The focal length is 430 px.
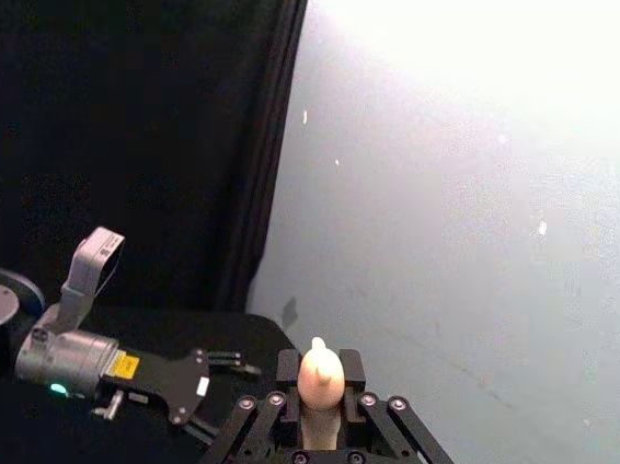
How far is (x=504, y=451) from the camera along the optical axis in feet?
1.452

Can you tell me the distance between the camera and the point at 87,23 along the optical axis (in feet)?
2.628

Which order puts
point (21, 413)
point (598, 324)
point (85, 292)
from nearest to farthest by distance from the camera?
1. point (85, 292)
2. point (598, 324)
3. point (21, 413)

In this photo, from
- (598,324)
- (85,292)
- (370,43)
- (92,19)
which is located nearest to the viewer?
(85,292)

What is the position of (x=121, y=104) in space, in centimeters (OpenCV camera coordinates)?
(-38.8, -26.3, 87.0)

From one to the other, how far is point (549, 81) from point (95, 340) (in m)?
0.521

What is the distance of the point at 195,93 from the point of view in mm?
938

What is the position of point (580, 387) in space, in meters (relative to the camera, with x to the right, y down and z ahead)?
(0.239, 0.138, 0.386)

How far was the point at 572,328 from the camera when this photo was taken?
0.397 meters

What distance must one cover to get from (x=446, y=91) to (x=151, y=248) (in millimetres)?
719

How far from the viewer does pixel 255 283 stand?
1089mm

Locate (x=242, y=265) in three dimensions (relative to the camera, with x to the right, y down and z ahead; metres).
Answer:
(-0.167, 0.082, 1.064)

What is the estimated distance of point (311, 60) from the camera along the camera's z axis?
3.083 ft

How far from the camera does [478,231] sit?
50.2cm

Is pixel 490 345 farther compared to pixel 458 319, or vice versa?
pixel 458 319

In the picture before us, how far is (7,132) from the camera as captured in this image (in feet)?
2.570

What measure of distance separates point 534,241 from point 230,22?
79.1 centimetres

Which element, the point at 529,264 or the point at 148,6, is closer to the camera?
the point at 529,264

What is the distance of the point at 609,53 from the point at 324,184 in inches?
20.05

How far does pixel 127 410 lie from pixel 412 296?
0.407 meters

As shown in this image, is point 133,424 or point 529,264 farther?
point 133,424

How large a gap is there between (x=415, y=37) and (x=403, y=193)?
23.3 cm

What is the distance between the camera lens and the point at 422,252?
0.579 metres
